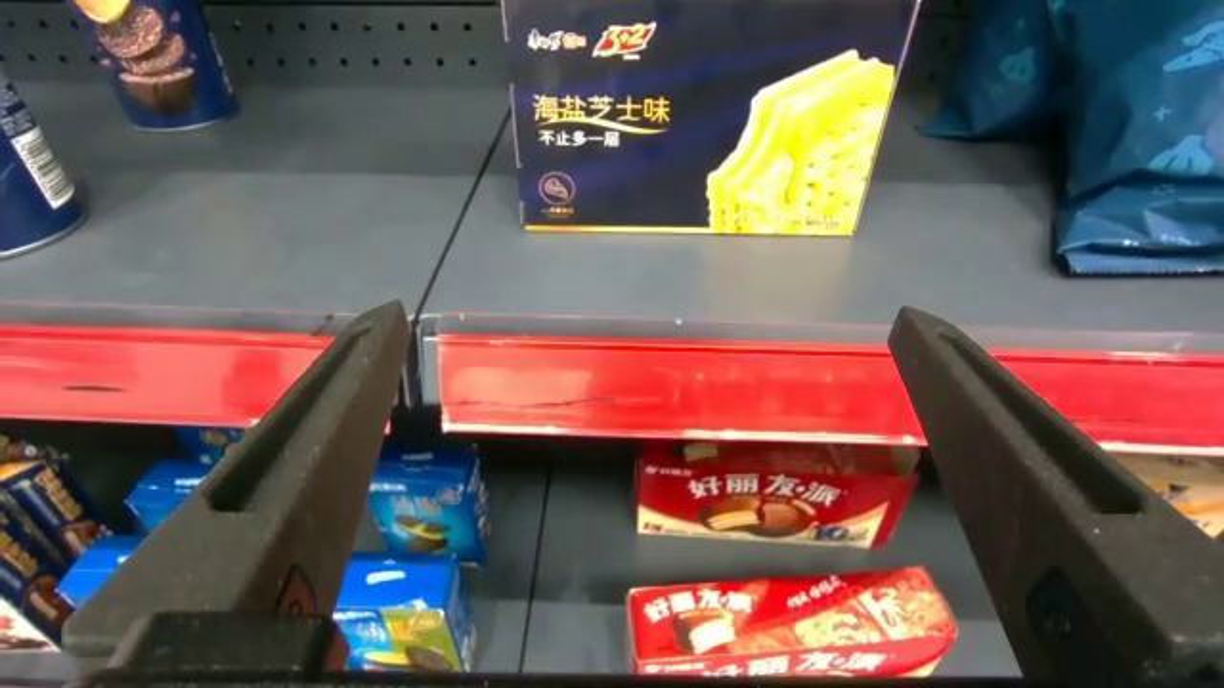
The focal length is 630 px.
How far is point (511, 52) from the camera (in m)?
0.26
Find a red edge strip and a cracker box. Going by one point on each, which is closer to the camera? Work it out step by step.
Red edge strip: pixel (83, 373), depth ≈ 26.6 cm
Cracker box: pixel (848, 623), depth ≈ 47.1 cm
Depths: 26.6 < 47.1
Closer: red edge strip
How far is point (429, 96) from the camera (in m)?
0.46
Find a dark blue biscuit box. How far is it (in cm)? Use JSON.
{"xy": [402, 614], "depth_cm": 45.7}
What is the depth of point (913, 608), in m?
0.48
